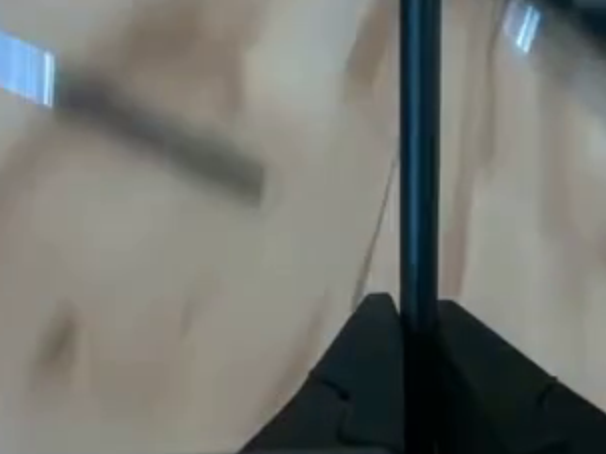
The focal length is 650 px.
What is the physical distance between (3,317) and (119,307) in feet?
0.101

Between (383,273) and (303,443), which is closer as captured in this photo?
(303,443)

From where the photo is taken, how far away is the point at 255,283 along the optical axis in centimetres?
22.7

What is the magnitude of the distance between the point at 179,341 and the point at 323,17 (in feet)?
0.734

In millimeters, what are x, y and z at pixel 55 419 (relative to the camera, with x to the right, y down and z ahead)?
(-63, 49, 171)

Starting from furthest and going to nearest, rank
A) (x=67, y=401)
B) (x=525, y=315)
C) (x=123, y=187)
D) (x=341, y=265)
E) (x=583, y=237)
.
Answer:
(x=583, y=237), (x=525, y=315), (x=341, y=265), (x=123, y=187), (x=67, y=401)

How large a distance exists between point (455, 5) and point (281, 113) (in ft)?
0.761

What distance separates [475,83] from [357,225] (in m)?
0.179

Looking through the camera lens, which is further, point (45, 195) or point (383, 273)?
point (383, 273)

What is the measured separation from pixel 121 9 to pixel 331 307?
15.8 centimetres

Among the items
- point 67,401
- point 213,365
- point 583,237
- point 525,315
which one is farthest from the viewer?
point 583,237

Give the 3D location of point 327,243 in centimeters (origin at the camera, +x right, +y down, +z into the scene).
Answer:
(1.0, 0.6, 25.4)

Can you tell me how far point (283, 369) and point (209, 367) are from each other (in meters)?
0.025

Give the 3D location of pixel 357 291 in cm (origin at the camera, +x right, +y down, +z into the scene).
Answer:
(2.1, 2.4, 24.6)

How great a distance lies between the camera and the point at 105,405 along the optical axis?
0.179 m

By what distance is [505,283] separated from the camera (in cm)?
29.2

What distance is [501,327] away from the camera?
27.2cm

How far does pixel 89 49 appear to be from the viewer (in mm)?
259

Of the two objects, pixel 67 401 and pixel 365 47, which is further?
pixel 365 47

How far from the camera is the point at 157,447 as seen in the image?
17.8 cm

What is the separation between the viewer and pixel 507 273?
29.7 centimetres

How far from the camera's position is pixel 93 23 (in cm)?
26.8

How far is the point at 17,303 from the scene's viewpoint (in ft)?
0.607
